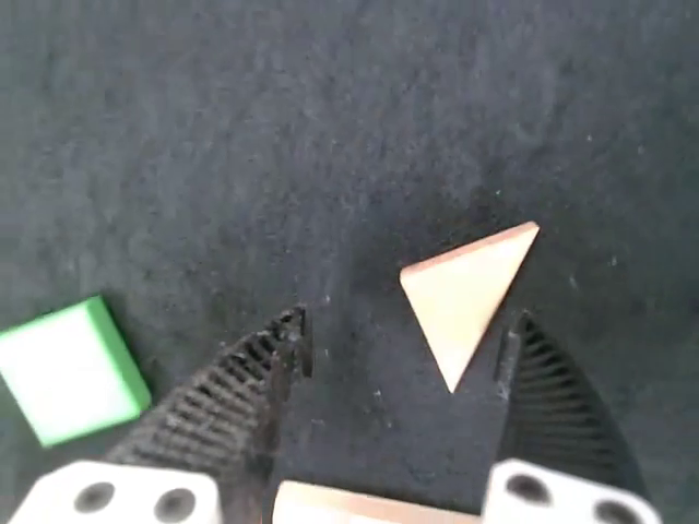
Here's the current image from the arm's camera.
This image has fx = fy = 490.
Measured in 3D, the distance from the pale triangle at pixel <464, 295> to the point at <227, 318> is 2.7 in.
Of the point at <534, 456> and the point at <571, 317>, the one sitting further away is the point at <571, 317>.
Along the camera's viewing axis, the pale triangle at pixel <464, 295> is 5.2 in out.
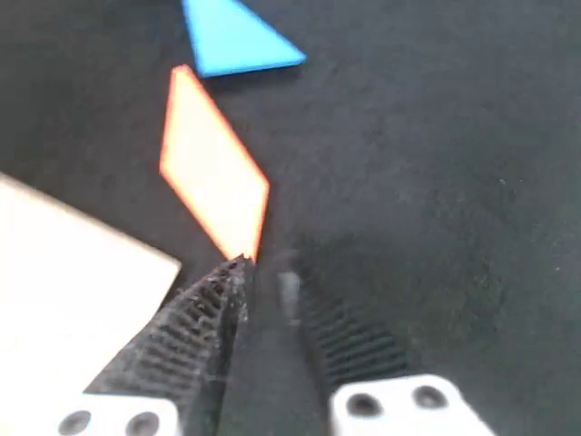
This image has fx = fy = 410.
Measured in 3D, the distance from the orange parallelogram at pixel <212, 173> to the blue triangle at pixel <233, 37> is 1.8 in.
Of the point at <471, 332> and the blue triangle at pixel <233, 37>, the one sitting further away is the point at <471, 332>.
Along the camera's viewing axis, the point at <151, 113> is 5.7 in out.
